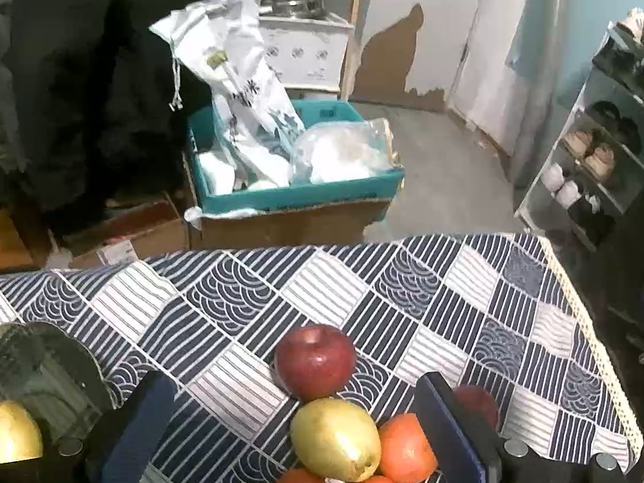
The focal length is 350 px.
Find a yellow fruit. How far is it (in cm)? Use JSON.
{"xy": [10, 434], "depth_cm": 20.5}
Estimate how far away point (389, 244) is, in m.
0.423
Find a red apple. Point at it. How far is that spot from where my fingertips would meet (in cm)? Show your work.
Where the fingertips would meet: pixel (291, 370), depth ≈ 13.1 cm
Red apple: pixel (314, 361), depth ≈ 28.0 cm
Ahead = object depth − fingertip depth = 28.0 − 13.1 = 14.9 cm
Right of the fingertips ≈ 1.9 cm
Down from the fingertips ≈ 3.3 cm
Straight-line distance = √(ahead² + right² + down²) = √(14.9² + 1.9² + 3.3²) = 15.4 cm
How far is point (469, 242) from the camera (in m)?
0.452
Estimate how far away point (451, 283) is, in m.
0.421
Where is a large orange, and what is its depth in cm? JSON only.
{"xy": [406, 447], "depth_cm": 25.2}
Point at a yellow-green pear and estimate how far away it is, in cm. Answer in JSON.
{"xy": [334, 439], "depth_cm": 24.3}
